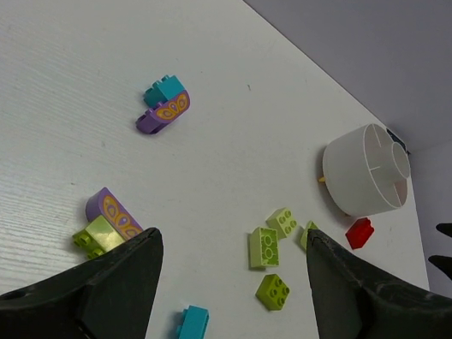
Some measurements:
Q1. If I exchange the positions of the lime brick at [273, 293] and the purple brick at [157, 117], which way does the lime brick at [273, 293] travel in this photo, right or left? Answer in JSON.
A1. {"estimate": "left"}

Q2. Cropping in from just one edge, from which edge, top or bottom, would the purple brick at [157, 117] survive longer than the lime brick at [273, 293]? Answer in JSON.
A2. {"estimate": "bottom"}

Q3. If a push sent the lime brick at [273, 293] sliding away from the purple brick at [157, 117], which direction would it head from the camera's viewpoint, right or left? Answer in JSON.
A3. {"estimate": "right"}

